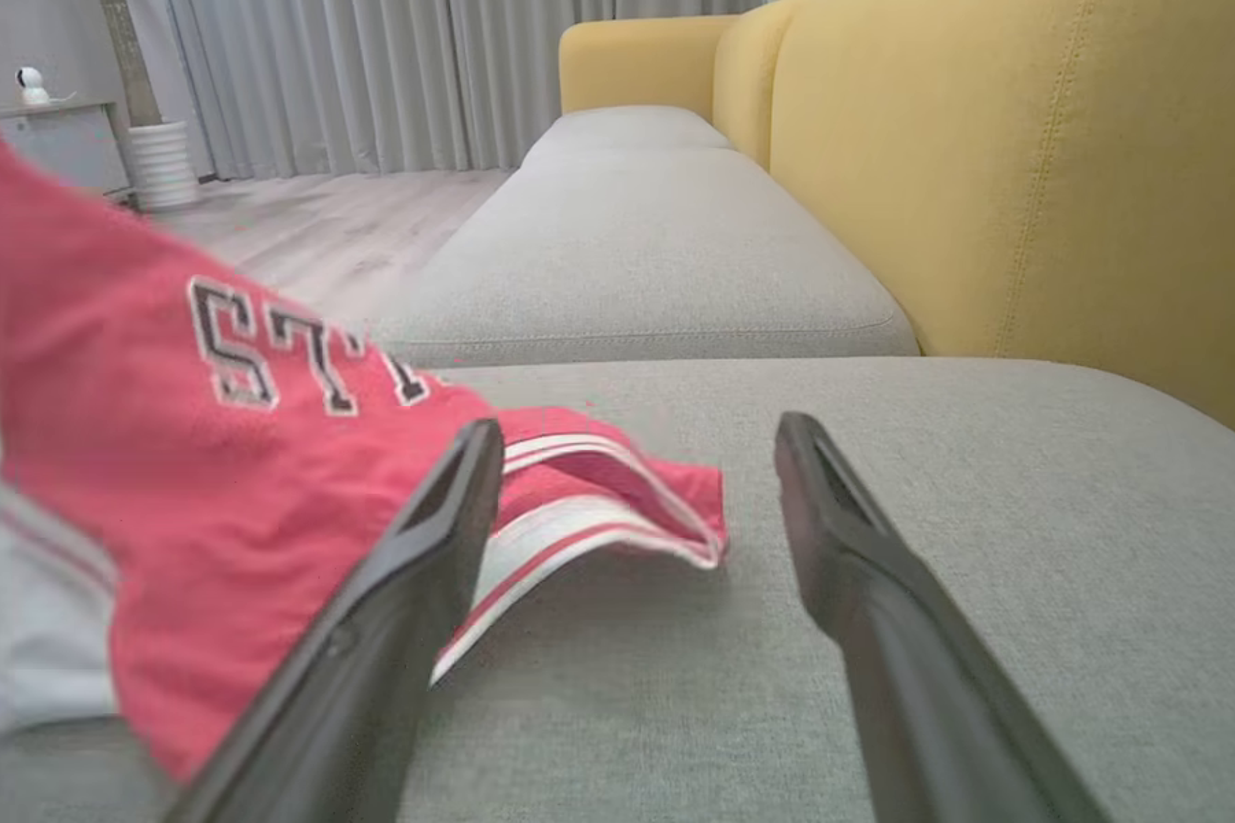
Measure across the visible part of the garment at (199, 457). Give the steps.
True span ≈ 16.8 cm
Opposite edges: (71, 717), (279, 298)
Apparent span = √((279 - 71)² + (717 - 298)²) = 468 px
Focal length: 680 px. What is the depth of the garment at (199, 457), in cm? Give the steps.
Distance from the camera = focal length · true span / apparent span = 680 · 16.8 / 468 = 24.4 cm
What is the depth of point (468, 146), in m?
3.685
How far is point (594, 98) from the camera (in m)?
2.722
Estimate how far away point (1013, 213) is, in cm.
54.7
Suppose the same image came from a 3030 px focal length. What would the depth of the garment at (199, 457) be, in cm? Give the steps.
Distance from the camera = focal length · true span / apparent span = 3030 · 16.8 / 468 = 108.8 cm
